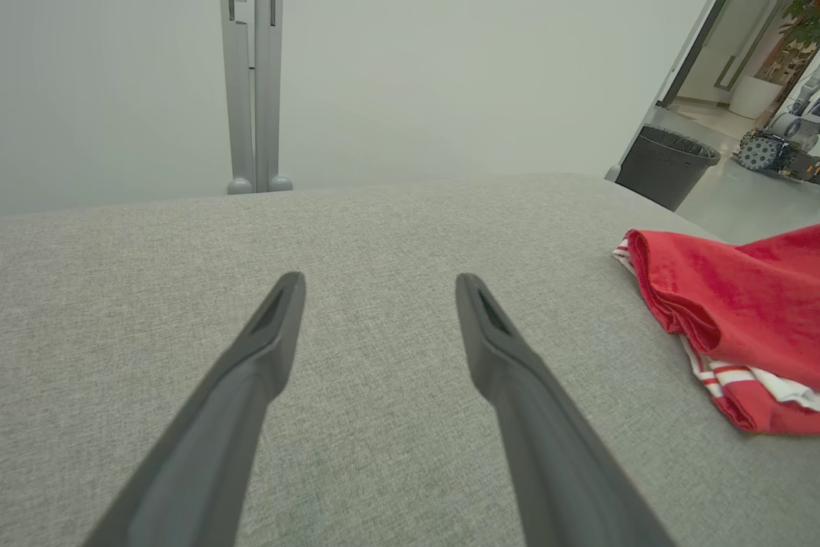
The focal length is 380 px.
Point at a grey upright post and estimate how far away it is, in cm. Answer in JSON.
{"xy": [263, 100], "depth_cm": 56.6}
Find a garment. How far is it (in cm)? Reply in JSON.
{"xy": [761, 307], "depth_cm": 27.5}
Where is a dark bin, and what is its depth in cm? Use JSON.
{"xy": [665, 166], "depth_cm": 106.8}
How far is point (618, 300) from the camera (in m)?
0.288
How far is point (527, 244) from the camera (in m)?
0.332
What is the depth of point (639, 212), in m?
0.462
